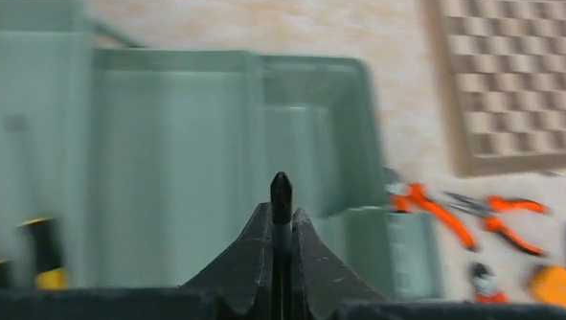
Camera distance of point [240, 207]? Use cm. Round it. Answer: Roughly 36 cm from the viewpoint.
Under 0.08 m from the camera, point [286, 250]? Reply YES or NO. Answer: NO
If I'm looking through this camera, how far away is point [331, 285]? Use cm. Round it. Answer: I'd say 8 cm.
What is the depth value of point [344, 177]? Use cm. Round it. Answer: I'd estimate 50 cm.
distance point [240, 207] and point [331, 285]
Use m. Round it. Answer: The distance is about 0.28 m.
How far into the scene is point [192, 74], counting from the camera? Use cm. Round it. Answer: 38 cm from the camera.
